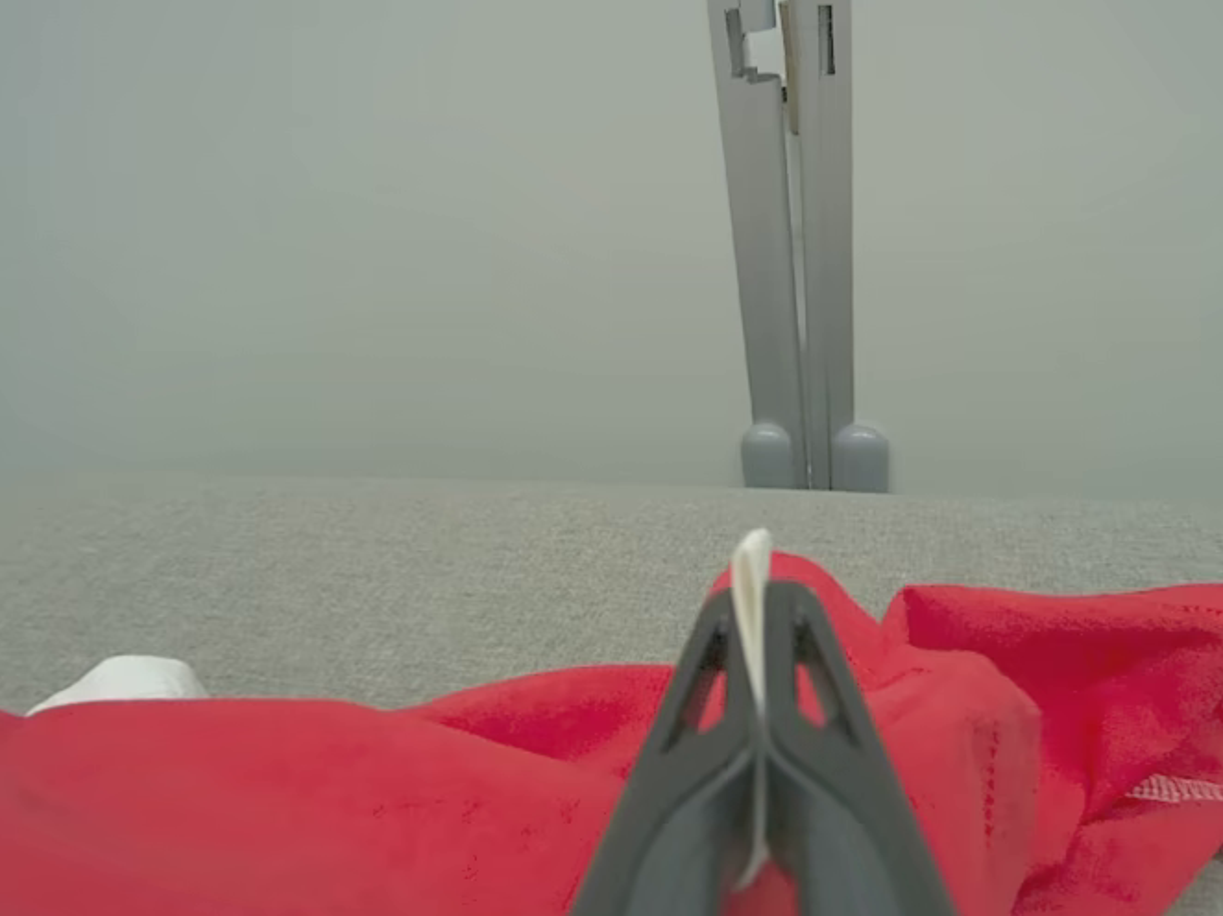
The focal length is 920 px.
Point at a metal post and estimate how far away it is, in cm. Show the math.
Location: (786, 172)
Edge pixels: (727, 189), (854, 181)
Apparent size = sqrt((854 - 727)**2 + (189 - 181)**2) = 127 px
Real size ~ 7.7 cm
Distance from the camera = focal length * real size / apparent size = 920 * 7.7 / 127 = 55.8 cm
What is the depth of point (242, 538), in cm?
36.4
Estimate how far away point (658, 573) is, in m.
0.32
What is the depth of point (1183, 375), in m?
0.57
